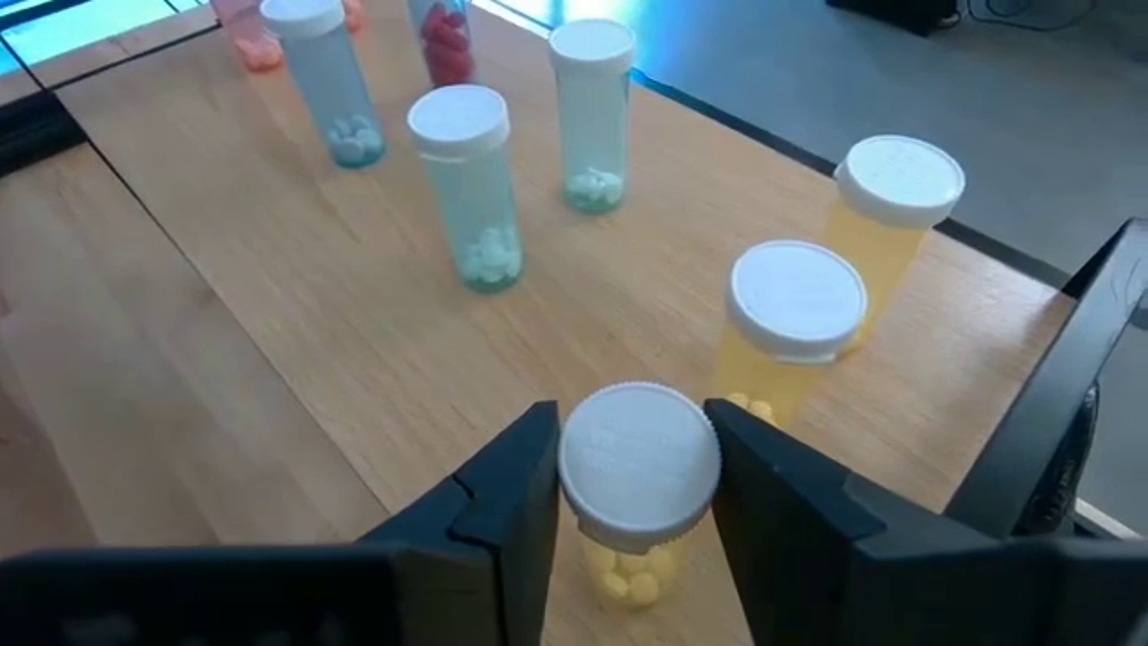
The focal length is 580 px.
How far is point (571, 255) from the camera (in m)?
0.21
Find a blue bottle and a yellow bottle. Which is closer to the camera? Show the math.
Blue bottle: pixel (332, 81), depth ≈ 21.3 cm
Yellow bottle: pixel (635, 494), depth ≈ 8.8 cm
Depths: 8.8 < 21.3
Closer: yellow bottle
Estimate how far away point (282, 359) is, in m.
0.18
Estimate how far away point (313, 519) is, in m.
0.30
